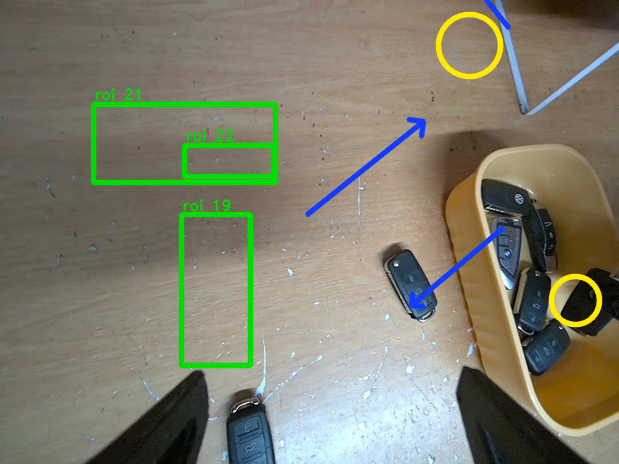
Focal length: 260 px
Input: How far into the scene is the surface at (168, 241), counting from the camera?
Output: 24.4 cm
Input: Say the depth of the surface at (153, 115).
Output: 26.6 cm
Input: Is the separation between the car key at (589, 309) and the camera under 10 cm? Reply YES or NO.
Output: NO
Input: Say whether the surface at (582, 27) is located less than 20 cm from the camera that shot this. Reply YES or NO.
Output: NO
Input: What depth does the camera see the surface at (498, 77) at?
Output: 35.1 cm
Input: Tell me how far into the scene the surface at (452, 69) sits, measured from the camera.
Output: 34.0 cm
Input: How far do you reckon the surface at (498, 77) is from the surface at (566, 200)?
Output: 18.9 cm
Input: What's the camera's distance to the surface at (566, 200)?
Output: 28.0 cm
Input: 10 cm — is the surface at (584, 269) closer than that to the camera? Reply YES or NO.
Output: NO
